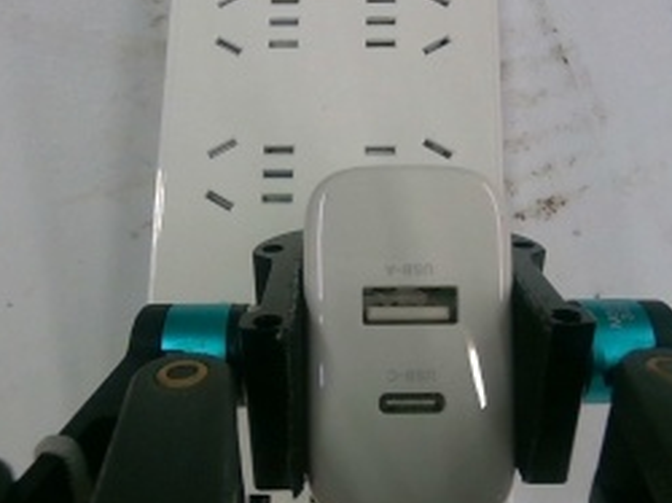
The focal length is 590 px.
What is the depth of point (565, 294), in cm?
16.7
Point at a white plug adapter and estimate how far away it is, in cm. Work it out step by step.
Location: (407, 273)
Opposite edges: (311, 348), (510, 345)
Apparent span = √((510 − 311)² + (348 − 345)²) = 199 px
True span ≈ 3.3 cm
Distance from the camera = focal length × true span ÷ apparent span = 590 × 3.3 ÷ 199 = 9.8 cm
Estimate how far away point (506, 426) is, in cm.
9.6
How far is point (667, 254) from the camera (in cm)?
16.8
